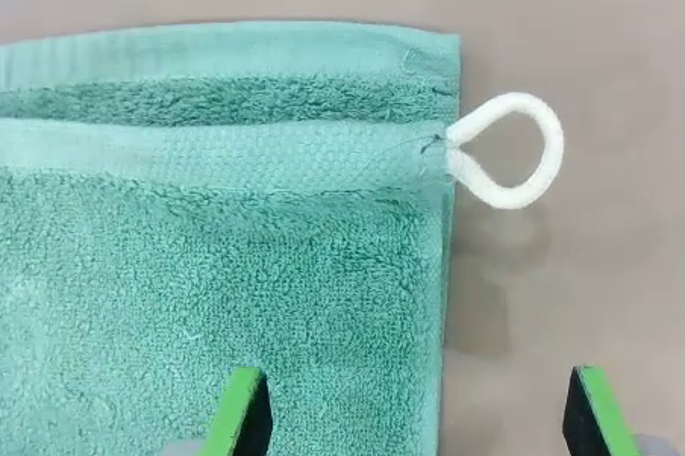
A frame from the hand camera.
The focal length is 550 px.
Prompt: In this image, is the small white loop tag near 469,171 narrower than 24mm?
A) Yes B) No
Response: B)

